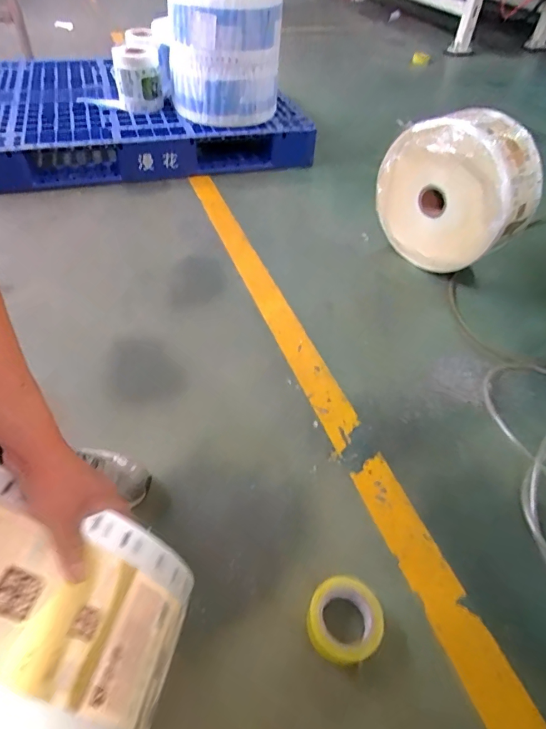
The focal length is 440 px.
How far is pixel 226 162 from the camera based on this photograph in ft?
5.219

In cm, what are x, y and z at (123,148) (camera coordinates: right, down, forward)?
(-51.6, -74.8, 150.2)

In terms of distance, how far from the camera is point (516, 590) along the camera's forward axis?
74.8 centimetres

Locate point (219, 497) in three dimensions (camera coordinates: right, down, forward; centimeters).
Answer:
(-10.1, 25.2, 84.7)

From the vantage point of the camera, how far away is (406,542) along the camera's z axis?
2.606ft

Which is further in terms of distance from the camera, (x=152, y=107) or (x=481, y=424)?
(x=152, y=107)

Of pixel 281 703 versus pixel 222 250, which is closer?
pixel 281 703

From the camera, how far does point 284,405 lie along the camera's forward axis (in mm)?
987

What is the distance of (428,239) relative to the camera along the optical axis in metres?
1.279

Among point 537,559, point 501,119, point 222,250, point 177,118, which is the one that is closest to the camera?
point 537,559

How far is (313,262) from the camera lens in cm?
146.4

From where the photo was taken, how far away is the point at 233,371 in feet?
3.481

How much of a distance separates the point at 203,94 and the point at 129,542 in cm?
150.2

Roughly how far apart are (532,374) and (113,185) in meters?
1.443

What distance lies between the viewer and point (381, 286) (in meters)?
1.369

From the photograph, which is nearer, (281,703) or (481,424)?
(281,703)

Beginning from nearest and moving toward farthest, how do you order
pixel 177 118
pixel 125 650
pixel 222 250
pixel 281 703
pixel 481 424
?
1. pixel 125 650
2. pixel 281 703
3. pixel 481 424
4. pixel 222 250
5. pixel 177 118

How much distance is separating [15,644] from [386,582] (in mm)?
578

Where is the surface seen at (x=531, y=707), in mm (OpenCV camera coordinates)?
(367, 487, 651)

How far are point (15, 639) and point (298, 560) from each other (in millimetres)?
502

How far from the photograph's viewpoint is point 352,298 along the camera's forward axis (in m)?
1.335

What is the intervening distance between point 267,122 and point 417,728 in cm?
167.2

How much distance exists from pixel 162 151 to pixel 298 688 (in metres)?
1.538
